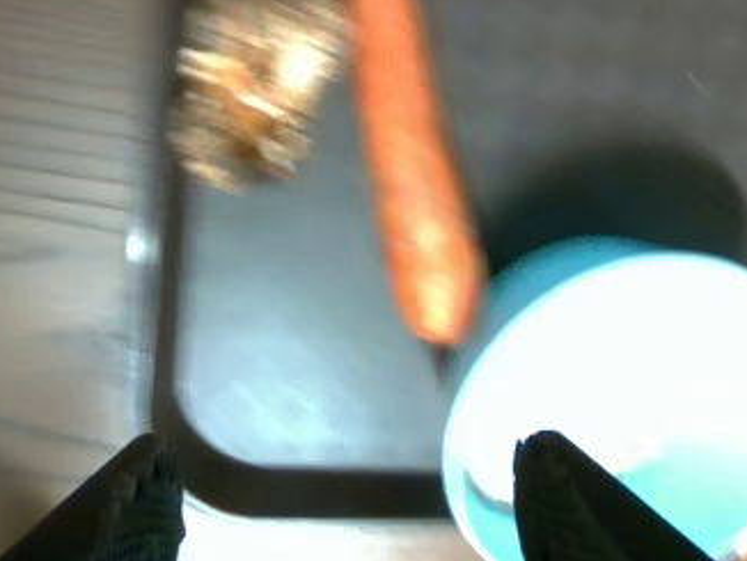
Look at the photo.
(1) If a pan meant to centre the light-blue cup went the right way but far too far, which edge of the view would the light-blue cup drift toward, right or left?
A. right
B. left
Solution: B
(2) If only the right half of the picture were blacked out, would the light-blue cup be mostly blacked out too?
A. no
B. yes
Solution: B
